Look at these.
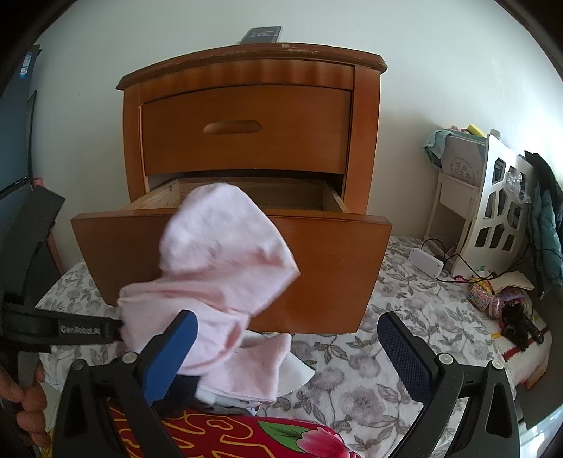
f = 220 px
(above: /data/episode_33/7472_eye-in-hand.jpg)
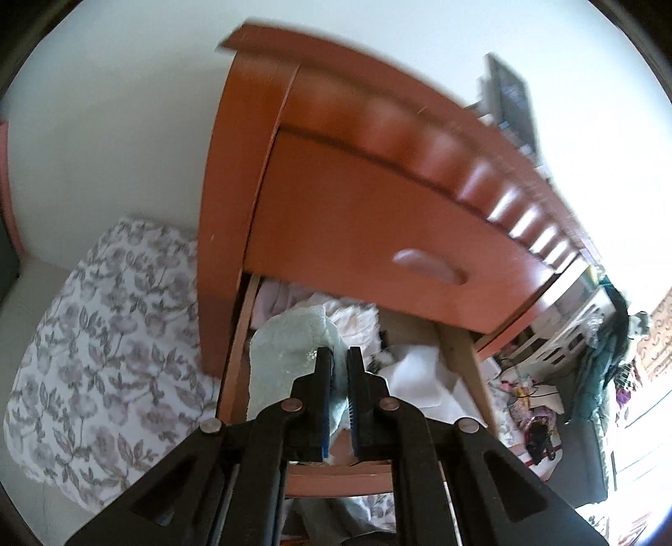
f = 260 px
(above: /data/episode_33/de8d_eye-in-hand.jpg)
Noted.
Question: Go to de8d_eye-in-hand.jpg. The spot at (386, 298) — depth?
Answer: 0.286 metres

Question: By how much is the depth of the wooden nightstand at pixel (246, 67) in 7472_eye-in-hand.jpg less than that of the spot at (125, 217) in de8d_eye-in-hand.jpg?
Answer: 0.304 metres

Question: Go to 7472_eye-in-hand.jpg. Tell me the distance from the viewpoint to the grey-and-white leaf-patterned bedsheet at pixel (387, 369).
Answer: 0.299 metres

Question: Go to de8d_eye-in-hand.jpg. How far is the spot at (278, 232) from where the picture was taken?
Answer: 0.221 metres

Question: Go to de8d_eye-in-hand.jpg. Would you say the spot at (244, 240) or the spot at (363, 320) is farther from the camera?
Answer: the spot at (363, 320)

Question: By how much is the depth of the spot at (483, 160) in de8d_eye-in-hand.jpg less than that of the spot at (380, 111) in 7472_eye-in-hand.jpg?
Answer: 0.403 metres

